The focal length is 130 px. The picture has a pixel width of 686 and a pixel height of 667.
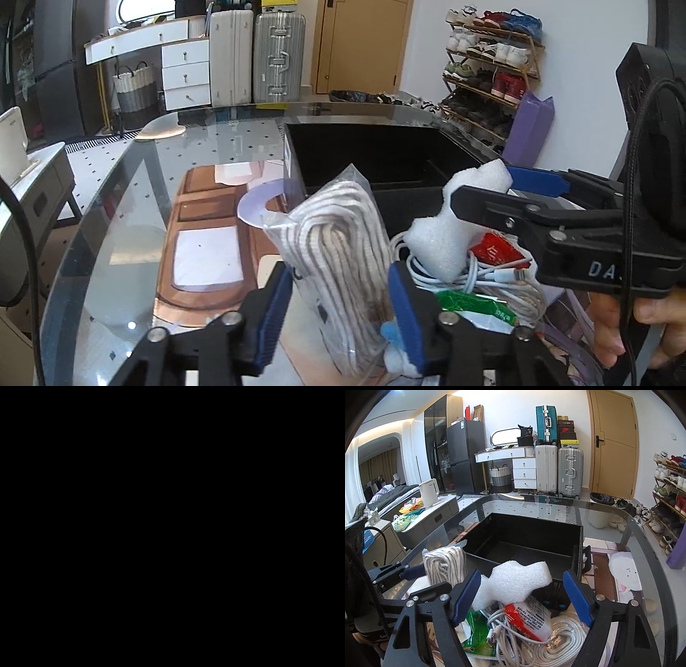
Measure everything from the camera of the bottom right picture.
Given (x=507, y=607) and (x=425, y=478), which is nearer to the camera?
(x=507, y=607)

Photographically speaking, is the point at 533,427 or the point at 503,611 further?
the point at 533,427

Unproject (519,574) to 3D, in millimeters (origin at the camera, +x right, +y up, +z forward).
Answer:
(-2, -33, 115)

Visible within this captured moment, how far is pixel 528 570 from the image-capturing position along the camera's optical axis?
0.114 meters

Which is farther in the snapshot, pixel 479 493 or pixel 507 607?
pixel 479 493

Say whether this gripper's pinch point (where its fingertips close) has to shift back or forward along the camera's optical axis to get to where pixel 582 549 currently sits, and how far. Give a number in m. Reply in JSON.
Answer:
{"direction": "forward", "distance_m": 0.031}

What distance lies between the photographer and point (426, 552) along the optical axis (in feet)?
0.489

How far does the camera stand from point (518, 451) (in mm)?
1644

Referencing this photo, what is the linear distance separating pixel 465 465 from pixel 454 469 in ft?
1.092

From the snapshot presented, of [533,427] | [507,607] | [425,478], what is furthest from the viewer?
[425,478]

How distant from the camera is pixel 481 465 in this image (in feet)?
6.535

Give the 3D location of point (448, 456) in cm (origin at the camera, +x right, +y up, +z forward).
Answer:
(-151.7, 167.5, 200.3)

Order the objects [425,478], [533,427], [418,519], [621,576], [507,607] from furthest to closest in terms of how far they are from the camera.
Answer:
[425,478], [533,427], [418,519], [621,576], [507,607]

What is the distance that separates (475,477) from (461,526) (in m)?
1.910

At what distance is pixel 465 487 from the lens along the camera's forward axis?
6.895 feet

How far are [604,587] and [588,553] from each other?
84 millimetres

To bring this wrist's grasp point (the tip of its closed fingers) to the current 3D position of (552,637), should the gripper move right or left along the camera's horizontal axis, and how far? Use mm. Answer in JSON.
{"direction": "right", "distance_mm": 39}

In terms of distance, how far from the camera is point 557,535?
23.1cm

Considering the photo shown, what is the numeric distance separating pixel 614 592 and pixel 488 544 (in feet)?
0.864

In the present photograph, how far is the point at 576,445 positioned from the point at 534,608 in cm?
227.2

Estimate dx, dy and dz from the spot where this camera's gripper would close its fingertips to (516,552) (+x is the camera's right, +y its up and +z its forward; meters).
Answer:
(-0.012, 0.006, 0.143)

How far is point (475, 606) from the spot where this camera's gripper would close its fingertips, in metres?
0.070

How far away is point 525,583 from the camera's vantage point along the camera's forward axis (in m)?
0.112

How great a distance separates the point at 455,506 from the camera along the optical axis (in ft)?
3.528

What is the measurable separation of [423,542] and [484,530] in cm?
25.5

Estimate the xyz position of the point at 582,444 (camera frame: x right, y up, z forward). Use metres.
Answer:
(1.040, 1.592, 1.639)

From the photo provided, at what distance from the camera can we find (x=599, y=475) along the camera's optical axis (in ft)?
5.867
